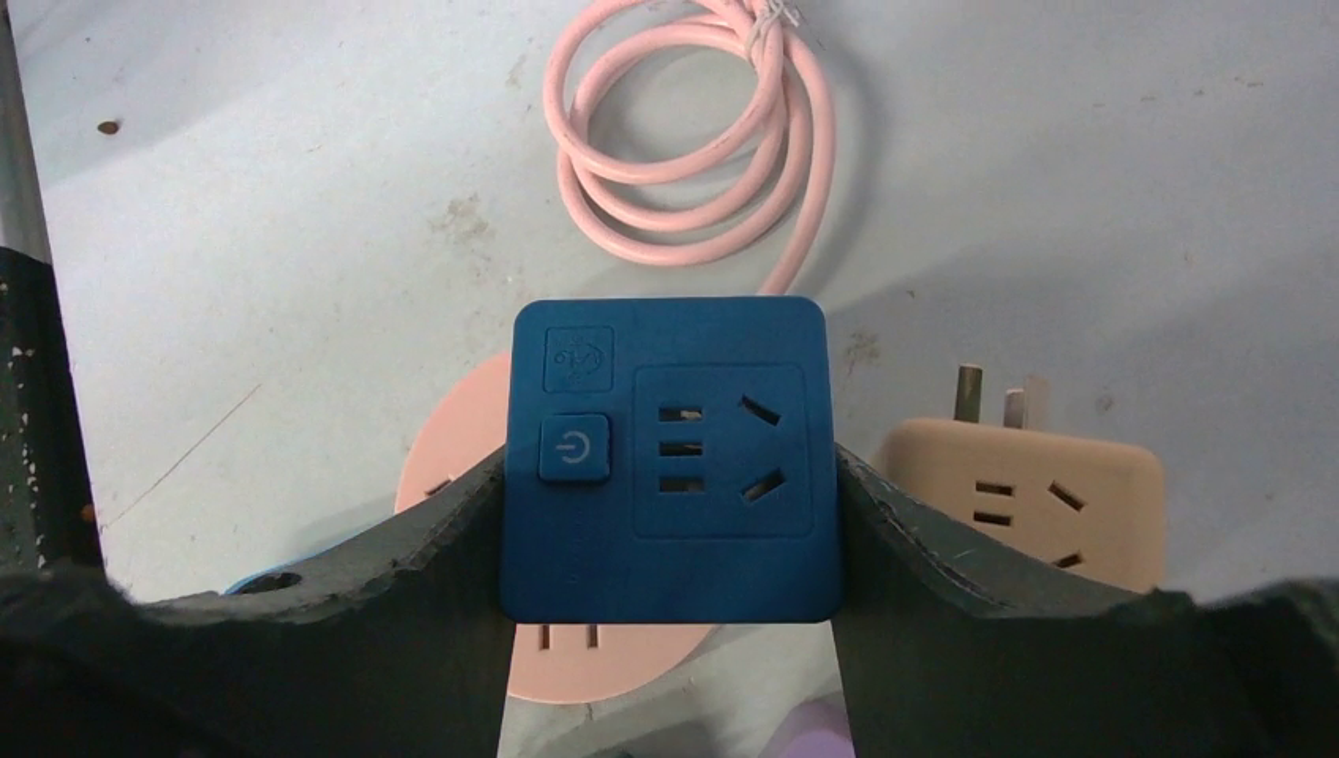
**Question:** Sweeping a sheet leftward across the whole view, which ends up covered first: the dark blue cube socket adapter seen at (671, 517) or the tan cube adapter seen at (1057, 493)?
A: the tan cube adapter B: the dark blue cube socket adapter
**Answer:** A: the tan cube adapter

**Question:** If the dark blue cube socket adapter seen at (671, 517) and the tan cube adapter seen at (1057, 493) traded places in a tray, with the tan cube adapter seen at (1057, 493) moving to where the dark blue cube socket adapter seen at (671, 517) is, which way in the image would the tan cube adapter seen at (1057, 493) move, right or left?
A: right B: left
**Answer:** B: left

